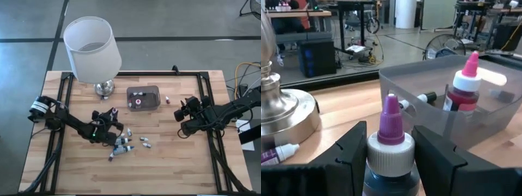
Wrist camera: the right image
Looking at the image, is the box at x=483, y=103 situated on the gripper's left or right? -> I'm going with right.
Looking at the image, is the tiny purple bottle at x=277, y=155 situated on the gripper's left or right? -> I'm going with left.
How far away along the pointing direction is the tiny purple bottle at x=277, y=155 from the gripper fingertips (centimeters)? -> Still 7.1 cm.
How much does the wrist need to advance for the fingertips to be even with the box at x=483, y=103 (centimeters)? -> 19.3 cm from the fingertips.
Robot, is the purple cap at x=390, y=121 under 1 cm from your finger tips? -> no
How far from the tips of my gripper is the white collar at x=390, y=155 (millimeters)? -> approx 26 mm
